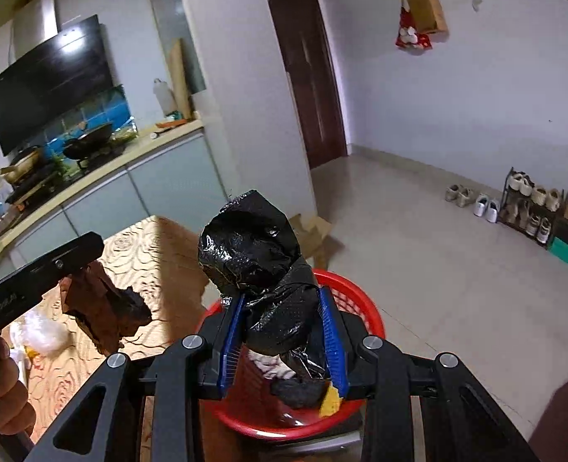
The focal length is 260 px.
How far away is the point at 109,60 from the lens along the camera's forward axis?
0.975 m

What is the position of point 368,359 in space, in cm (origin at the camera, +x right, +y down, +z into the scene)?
(2.6, 4.0, 7.0)

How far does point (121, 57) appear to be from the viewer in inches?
40.83

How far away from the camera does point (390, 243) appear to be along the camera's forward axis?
125.5 centimetres

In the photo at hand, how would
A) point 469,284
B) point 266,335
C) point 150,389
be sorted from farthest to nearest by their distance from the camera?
point 469,284 > point 266,335 > point 150,389

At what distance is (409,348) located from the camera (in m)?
0.789

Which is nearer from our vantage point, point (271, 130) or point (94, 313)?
point (94, 313)

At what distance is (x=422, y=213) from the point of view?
138.1 centimetres

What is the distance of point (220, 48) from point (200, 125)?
39.1 cm

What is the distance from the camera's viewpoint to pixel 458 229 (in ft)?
3.920

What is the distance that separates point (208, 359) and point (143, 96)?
65.70 inches

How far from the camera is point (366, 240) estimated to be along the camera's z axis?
1.316m

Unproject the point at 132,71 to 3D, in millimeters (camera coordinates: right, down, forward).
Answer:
(-911, -960, 1121)

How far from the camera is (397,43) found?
1254mm

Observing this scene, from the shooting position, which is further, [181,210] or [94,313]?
[181,210]

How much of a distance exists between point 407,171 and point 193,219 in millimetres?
1582

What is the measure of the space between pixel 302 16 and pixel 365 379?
229.6cm

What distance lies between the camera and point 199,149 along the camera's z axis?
1.072 metres

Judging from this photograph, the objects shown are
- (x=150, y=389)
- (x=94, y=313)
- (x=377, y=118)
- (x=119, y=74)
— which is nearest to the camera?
(x=150, y=389)

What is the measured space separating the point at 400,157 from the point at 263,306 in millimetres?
2108

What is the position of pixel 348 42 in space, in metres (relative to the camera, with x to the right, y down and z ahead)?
(0.523, -1.520, 1.618)

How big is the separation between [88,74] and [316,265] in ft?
5.350

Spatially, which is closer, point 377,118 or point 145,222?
point 145,222
